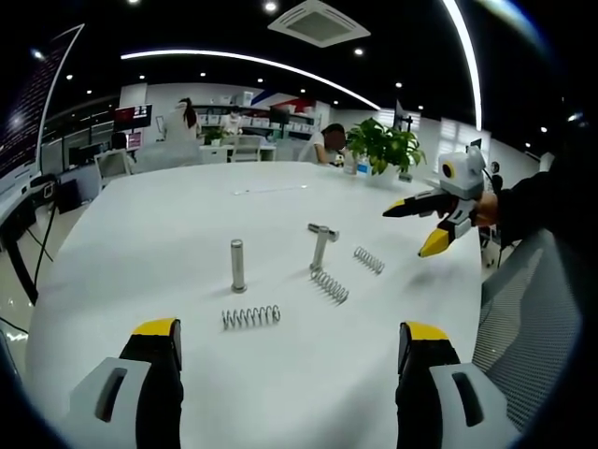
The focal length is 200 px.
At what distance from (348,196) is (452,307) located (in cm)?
47.8

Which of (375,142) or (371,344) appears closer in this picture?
(371,344)

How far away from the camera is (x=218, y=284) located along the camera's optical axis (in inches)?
8.03

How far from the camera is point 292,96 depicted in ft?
17.39

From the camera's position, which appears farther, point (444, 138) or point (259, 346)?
point (444, 138)

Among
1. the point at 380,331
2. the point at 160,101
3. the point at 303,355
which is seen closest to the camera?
the point at 303,355

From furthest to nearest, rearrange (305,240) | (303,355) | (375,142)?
(375,142) → (305,240) → (303,355)

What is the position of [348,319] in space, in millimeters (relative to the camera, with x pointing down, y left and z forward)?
(87, -55, 180)

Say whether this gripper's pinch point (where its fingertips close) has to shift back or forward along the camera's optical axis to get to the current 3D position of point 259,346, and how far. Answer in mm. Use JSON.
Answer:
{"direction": "forward", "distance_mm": 29}

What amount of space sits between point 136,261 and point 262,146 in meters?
3.27

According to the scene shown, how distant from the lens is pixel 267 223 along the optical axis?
36.3 cm

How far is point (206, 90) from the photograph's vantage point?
397.9cm

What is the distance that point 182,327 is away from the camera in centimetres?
14.4

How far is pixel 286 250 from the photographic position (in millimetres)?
287

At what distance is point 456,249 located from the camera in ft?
1.17

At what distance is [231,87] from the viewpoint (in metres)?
4.29

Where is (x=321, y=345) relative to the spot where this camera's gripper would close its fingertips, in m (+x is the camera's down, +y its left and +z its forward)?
(0.039, -0.020, 0.035)

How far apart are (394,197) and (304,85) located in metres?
6.26

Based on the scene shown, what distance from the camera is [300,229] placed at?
1.158 ft

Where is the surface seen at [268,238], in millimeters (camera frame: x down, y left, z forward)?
(10, 41, 310)

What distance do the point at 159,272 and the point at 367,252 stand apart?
0.29 metres

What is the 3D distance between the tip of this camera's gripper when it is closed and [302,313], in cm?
7.1

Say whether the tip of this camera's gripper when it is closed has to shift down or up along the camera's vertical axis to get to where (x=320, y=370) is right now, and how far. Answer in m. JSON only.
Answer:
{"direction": "down", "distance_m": 0.050}

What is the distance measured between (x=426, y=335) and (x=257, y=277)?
0.617ft

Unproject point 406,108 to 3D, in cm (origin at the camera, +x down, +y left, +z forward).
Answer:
(-364.0, -330.7, 428.2)

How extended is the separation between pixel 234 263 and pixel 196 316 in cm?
6.5

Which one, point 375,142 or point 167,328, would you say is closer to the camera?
point 167,328
